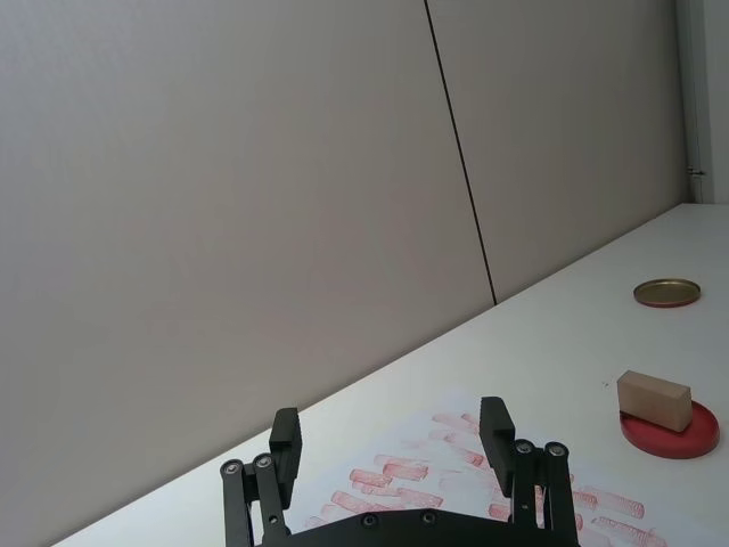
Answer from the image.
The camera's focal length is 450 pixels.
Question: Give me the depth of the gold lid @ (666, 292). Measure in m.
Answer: 0.534

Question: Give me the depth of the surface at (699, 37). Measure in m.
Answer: 0.689

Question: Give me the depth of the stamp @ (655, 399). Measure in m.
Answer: 0.333

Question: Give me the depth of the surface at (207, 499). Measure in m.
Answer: 0.405

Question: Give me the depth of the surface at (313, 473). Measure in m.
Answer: 0.403

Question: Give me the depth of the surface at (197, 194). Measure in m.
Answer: 0.425

